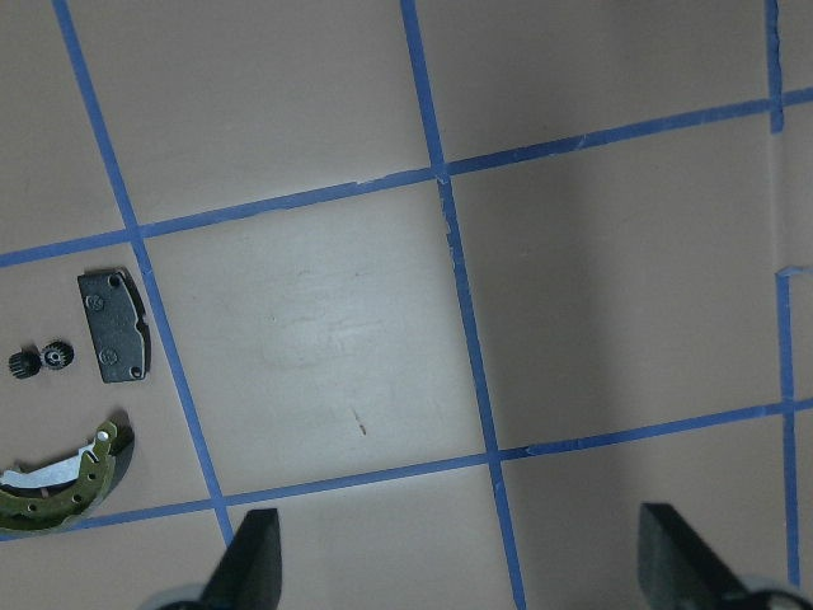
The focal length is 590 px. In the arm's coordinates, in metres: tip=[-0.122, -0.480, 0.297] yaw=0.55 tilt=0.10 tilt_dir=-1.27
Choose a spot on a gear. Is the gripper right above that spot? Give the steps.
Gear: pixel (57, 355)
Spot straight below the gripper: (438, 296)
Offset right in the picture ≈ -0.308 m
Offset up in the picture ≈ -0.041 m
Picture right, in the arm's axes = (cos(yaw), sin(yaw)) = (cos(0.55), sin(0.55)) = (0.853, 0.523)
Picture up, in the arm's axes = (-sin(yaw), cos(yaw)) = (-0.523, 0.853)
Move = offset right × picture right + offset up × picture up = -0.308 × (0.853, 0.523) + (-0.041) × (-0.523, 0.853) = (-0.241, -0.196) m
Target = tip + move = (-0.122, -0.480) + (-0.241, -0.196) = (-0.363, -0.676) m
Length of the move = √((-0.241)² + (-0.196)²) = 0.311 m
Lined up (within 0.02 m)? 0.311 ≥ 0.02, so no
